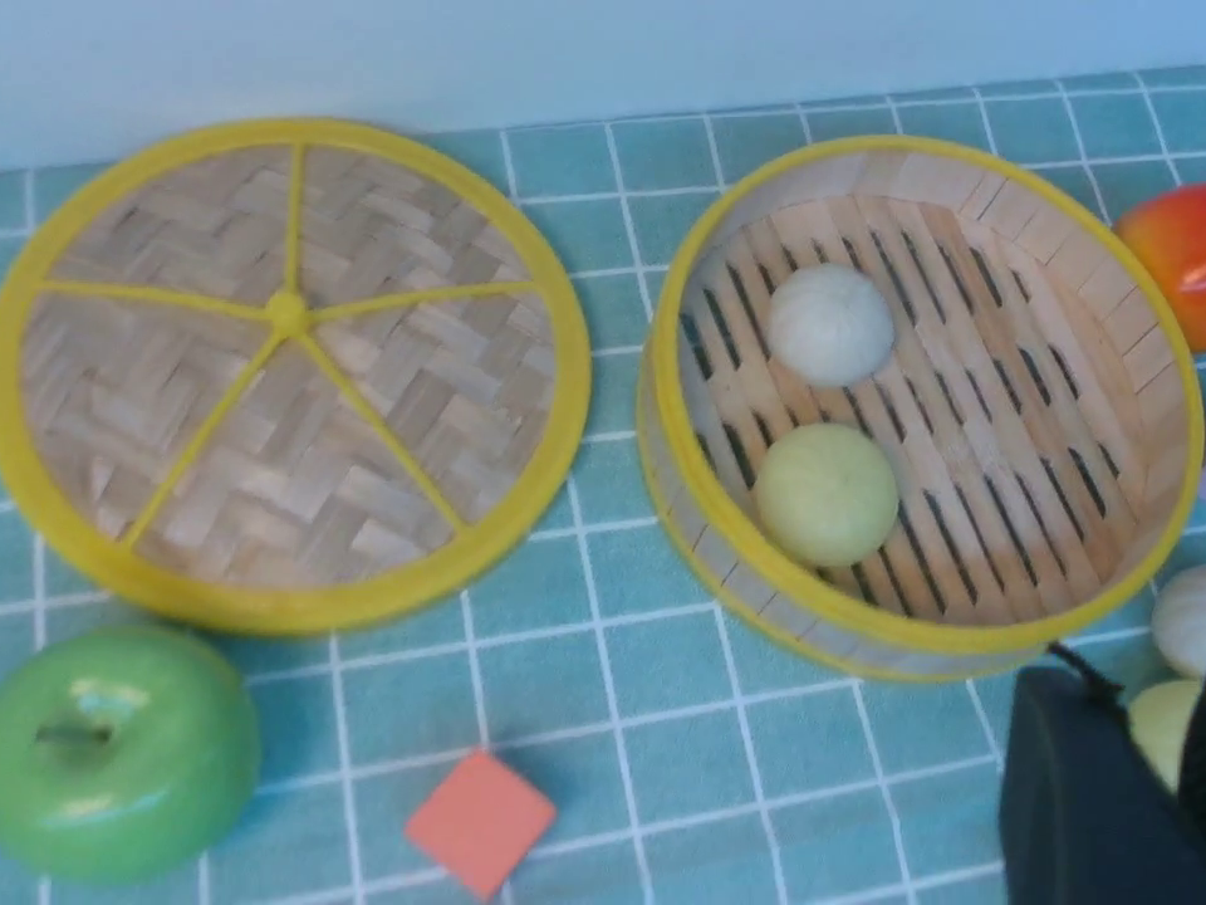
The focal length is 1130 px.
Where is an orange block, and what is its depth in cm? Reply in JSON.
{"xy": [485, 815], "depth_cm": 37.1}
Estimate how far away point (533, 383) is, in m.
0.452
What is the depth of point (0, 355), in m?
0.414
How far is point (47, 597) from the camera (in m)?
0.402
